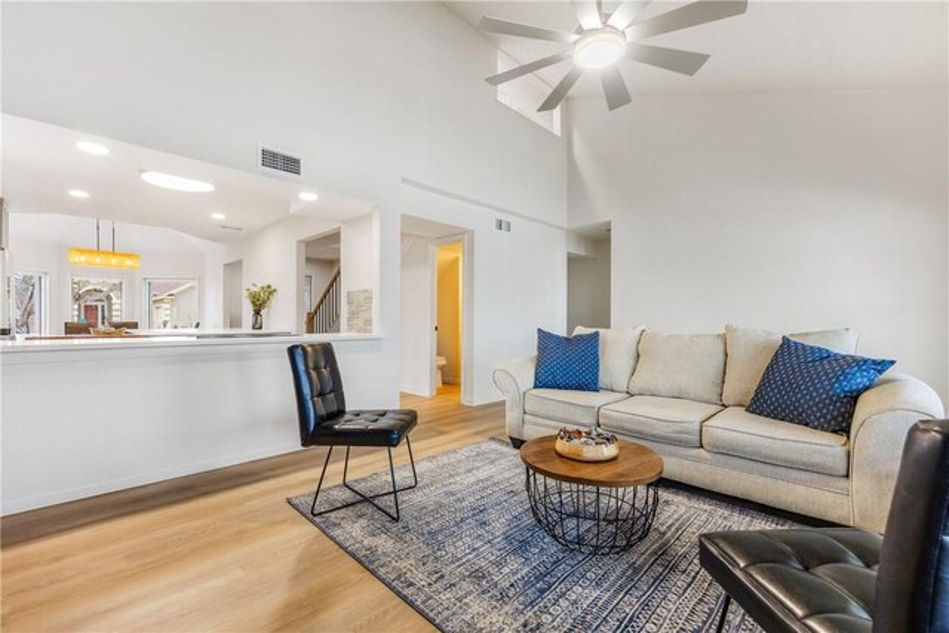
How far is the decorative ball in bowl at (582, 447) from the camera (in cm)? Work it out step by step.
Edge pixels: (554, 444), (619, 447)
Real size ≈ 30.6 cm
Size in pixels = √((619 − 554)² + (447 − 444)²) = 65 px
Focal length ≈ 410 px
Depth = focal length × real size ÷ size in pixels = 410 × 30.6 ÷ 65 = 193.0 cm
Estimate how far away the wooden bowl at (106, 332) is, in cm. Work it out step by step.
Edge pixels: (90, 332), (125, 332)
Real size ≈ 39.2 cm
Size in pixels = 125 − 90 = 35 px
Depth = focal length × real size ÷ size in pixels = 410 × 39.2 ÷ 35 = 459.2 cm
